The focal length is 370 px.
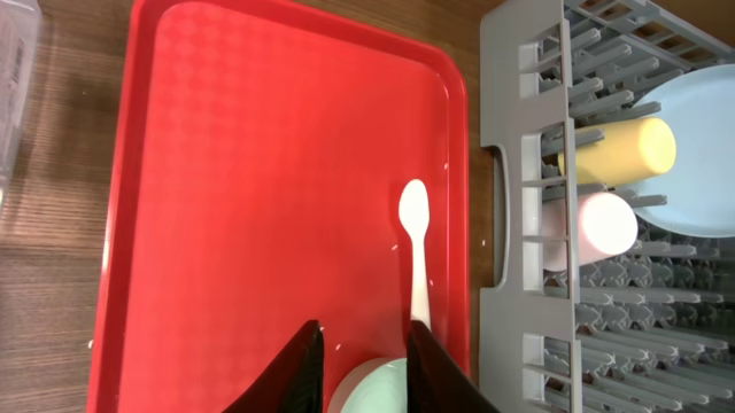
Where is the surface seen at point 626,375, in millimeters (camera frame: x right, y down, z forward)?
(305, 198, 434)

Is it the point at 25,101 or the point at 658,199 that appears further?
the point at 658,199

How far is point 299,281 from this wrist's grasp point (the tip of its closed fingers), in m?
0.22

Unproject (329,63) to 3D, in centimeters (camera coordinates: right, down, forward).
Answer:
(-3.5, -13.1, 33.8)

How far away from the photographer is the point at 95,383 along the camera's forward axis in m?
0.23

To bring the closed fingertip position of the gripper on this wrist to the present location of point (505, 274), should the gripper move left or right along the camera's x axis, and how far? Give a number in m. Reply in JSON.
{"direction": "right", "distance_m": 0.135}

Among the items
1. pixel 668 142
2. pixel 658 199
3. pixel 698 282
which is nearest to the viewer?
pixel 668 142

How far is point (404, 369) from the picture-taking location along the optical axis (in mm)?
290

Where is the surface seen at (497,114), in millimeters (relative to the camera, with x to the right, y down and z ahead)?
(137, -99, 392)

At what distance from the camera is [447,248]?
1.223 ft

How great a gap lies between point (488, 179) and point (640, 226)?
0.22 m

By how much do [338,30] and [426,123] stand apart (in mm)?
122

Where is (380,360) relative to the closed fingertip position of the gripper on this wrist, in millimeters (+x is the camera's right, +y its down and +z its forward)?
(11, 91, 207)

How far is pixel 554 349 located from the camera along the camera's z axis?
0.32 m

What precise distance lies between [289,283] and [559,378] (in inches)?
9.22

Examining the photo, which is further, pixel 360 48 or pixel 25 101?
pixel 360 48

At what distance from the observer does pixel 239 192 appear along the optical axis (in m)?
0.29

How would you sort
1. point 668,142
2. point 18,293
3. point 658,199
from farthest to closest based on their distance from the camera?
point 658,199 > point 668,142 > point 18,293

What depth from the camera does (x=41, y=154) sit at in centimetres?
24.4

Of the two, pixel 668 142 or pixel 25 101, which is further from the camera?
pixel 668 142

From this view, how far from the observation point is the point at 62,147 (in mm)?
249

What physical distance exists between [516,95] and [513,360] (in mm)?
256

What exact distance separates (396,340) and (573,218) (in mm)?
186

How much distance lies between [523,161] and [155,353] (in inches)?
13.68

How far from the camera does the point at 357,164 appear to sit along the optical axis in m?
0.34

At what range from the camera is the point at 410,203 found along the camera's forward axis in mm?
347

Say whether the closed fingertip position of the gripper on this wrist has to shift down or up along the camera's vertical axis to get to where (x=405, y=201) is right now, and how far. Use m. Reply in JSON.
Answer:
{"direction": "up", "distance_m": 0.039}
